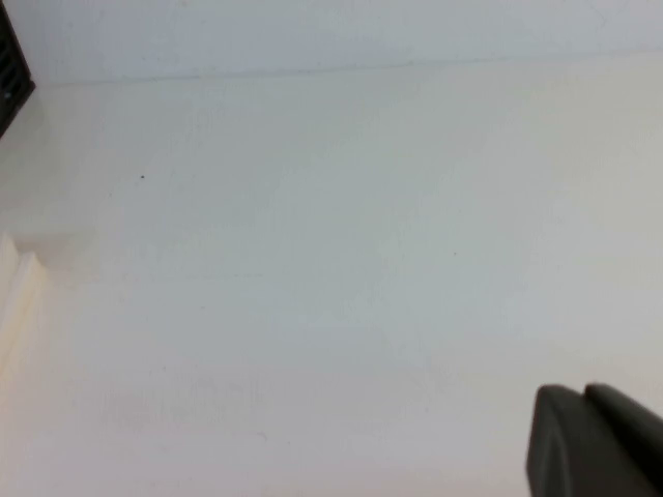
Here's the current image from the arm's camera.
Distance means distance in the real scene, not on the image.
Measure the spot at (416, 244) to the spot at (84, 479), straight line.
213mm.
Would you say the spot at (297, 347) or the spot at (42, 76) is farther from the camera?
The spot at (42, 76).
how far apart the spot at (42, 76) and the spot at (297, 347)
377mm.
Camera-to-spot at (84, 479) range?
275mm.
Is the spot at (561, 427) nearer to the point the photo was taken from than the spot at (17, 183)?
Yes.
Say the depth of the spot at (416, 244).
371mm.
